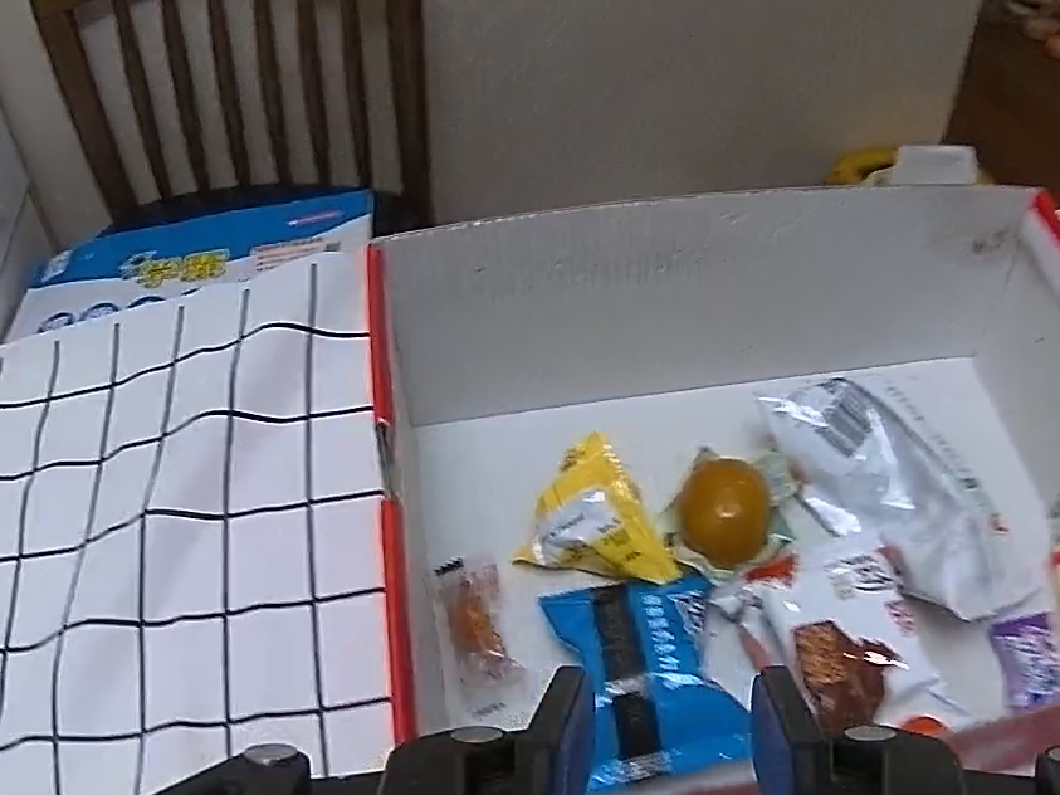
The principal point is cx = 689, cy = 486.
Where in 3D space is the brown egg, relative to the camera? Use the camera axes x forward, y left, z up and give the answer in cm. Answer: (35.3, -1.8, -1.6)
